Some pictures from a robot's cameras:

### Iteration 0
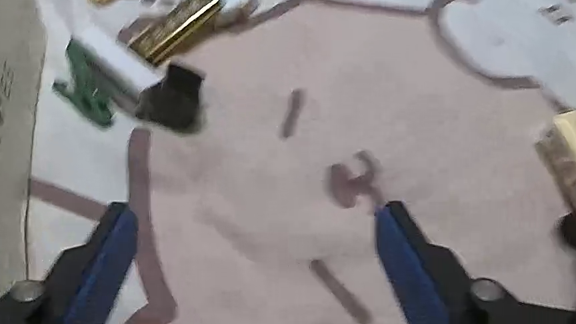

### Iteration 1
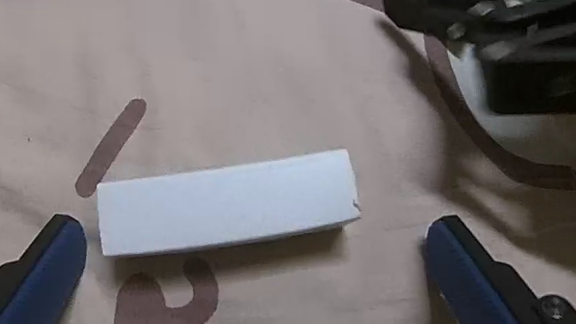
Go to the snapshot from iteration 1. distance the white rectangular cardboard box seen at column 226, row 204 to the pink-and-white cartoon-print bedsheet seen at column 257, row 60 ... 6.2 centimeters
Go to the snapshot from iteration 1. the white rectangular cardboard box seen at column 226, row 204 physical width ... 1.9 centimeters
